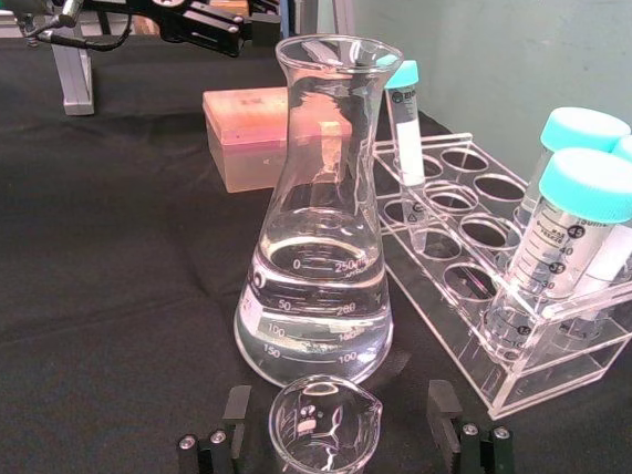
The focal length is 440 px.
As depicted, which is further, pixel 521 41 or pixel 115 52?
pixel 521 41

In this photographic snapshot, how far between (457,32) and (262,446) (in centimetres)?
98.9

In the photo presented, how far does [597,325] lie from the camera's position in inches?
7.95

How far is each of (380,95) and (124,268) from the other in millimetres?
203

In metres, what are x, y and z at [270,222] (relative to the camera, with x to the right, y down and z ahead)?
(-0.020, -0.006, 0.190)

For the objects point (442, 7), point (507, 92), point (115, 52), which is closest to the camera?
point (115, 52)

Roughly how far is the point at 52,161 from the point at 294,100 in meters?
0.311

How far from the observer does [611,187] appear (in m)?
0.148

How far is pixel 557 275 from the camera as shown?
0.572 feet

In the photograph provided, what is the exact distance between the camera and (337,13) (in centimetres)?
51.7

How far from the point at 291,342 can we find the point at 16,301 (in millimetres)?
172

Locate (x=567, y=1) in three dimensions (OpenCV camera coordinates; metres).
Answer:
(0.408, -0.382, 0.704)

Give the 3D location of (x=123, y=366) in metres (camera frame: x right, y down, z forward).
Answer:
(-0.098, 0.066, 0.220)

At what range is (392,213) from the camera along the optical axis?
12.70 inches

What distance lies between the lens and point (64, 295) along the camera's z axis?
256mm

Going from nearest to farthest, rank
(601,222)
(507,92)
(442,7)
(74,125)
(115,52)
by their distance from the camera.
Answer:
(601,222) → (74,125) → (115,52) → (507,92) → (442,7)

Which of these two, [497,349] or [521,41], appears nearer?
[497,349]

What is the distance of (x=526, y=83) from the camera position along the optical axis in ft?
2.653

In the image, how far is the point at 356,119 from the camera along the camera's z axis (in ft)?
0.492

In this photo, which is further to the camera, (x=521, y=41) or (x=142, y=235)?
(x=521, y=41)

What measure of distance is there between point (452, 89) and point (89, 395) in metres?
0.991

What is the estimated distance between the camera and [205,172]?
1.230 feet

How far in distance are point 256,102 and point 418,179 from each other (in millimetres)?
173
